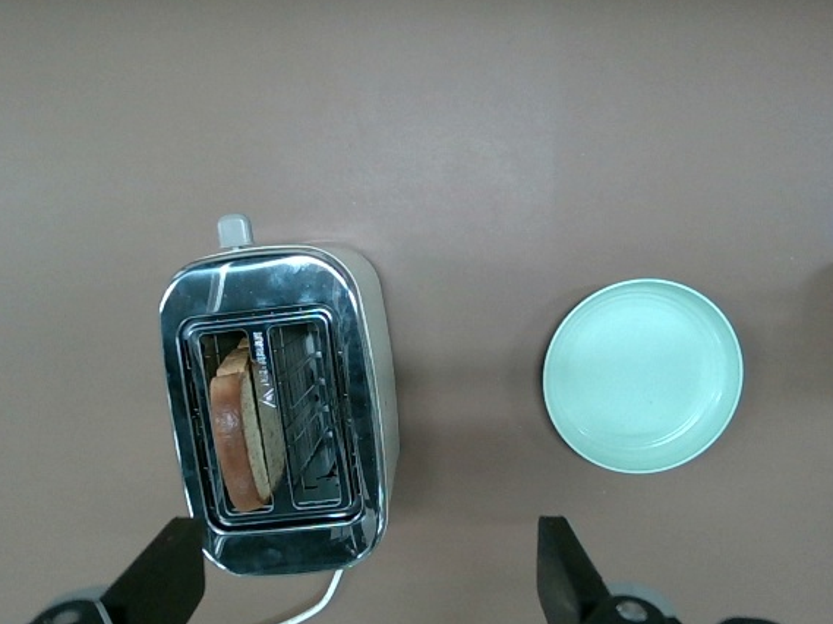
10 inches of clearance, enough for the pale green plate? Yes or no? yes
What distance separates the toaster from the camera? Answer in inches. 15.9
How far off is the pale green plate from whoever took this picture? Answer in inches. 22.8
